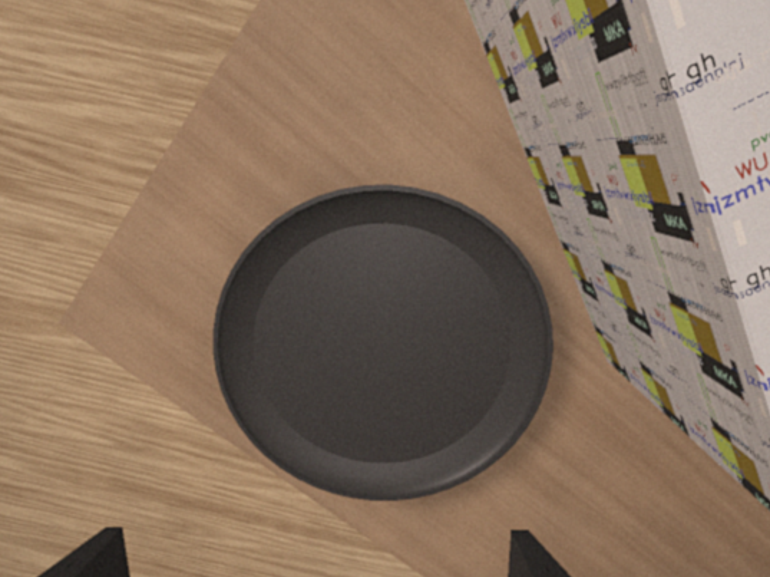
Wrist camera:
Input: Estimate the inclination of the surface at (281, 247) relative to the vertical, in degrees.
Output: 66°
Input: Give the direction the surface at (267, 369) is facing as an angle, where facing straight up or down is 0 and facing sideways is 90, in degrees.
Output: 0°
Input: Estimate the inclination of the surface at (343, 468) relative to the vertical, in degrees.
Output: 67°
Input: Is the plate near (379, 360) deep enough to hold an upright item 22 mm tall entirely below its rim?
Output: No
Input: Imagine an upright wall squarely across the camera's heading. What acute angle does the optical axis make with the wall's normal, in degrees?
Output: 76°
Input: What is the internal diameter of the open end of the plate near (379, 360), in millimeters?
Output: 178 mm
